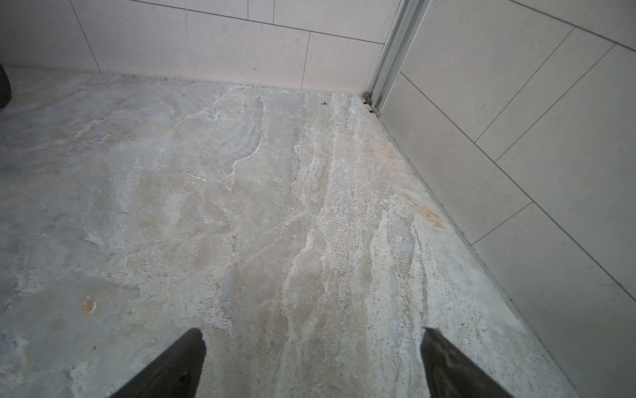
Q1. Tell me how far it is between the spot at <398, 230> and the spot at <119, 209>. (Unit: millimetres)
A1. 270 mm

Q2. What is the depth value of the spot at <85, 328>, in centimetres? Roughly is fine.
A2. 14 cm

